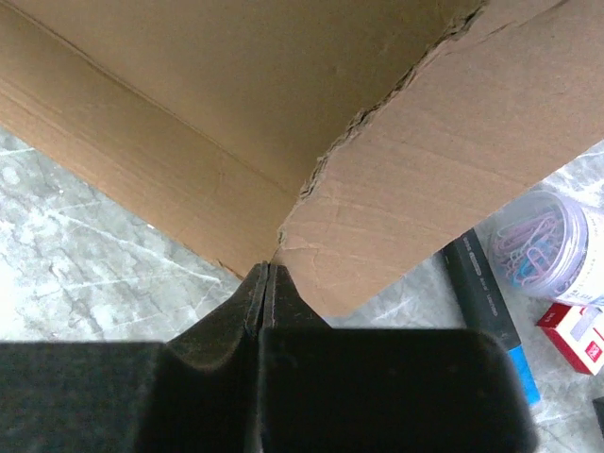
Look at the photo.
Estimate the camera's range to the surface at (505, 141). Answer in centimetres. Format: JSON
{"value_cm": 10.2}

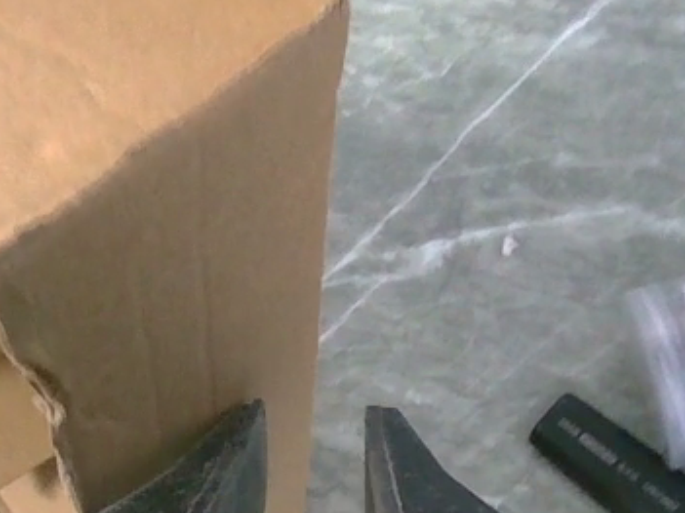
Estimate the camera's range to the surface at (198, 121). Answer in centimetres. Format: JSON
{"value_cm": 9.8}

